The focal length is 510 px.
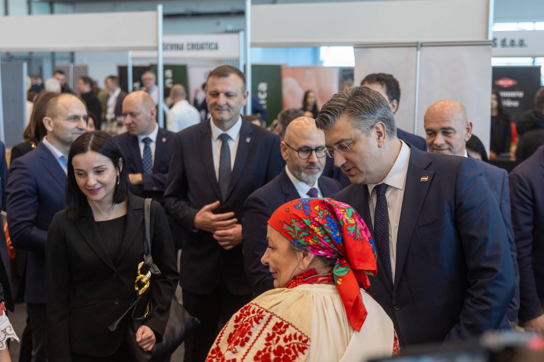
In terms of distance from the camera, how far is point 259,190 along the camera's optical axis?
2475mm

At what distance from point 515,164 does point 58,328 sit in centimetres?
514

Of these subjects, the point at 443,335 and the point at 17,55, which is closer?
the point at 443,335

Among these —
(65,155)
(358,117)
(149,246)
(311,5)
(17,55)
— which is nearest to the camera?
(358,117)

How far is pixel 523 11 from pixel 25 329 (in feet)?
53.9

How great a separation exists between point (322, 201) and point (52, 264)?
4.49 feet

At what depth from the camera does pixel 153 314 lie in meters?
2.32

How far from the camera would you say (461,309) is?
1.76 m

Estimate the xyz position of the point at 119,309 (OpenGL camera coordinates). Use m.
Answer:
(-0.68, -0.58, -2.30)

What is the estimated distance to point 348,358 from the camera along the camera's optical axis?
4.45ft

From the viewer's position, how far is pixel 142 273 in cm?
233

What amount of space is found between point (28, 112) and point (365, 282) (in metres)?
8.42

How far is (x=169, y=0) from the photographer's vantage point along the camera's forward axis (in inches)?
769

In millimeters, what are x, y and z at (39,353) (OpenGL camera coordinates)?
(-1256, -935, -2766)

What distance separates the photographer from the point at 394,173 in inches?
71.4

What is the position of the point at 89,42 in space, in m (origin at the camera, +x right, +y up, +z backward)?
(-1.84, 1.39, -5.15)

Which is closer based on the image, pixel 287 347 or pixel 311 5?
pixel 287 347

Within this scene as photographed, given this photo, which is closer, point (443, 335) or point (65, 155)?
point (443, 335)

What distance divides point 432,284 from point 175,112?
6.35 meters

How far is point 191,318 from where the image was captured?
246cm

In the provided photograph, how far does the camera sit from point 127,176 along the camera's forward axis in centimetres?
246

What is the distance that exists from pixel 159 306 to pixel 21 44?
418 cm

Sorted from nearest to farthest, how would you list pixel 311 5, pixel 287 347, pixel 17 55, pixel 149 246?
pixel 287 347 < pixel 149 246 < pixel 311 5 < pixel 17 55
